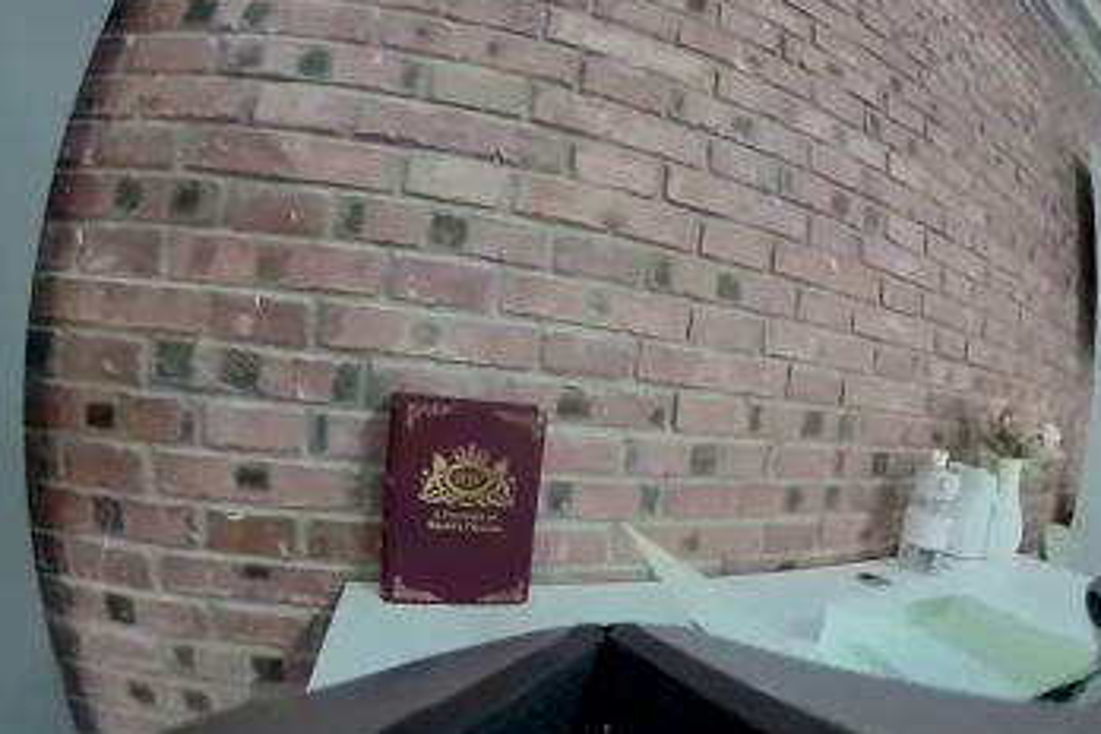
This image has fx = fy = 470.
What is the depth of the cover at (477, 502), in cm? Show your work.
Physical size ≈ 15.2 cm
Endpoints: (388, 498), (536, 505)
Size in pixels = √((536 - 388)² + (505 - 498)²) = 148 px
Depth = focal length × physical size / size in pixels = 470 × 15.2 / 148 = 48.3 cm
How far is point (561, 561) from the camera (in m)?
0.563
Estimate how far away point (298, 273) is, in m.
0.443
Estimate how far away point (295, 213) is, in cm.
43.7
